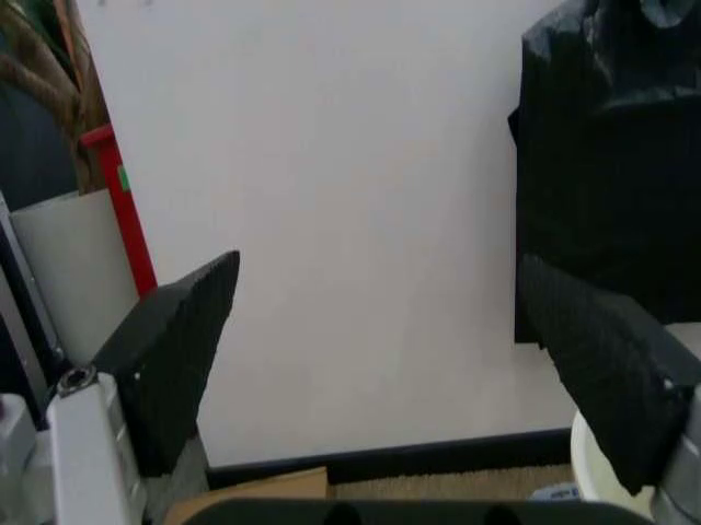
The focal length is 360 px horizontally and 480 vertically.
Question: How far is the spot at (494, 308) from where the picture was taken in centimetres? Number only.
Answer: 54.0

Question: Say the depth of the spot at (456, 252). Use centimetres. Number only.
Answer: 53.0

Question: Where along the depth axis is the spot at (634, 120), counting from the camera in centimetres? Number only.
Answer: 42.4

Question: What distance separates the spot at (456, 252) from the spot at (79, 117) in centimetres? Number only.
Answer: 95.0

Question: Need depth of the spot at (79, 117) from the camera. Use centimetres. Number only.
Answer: 88.3

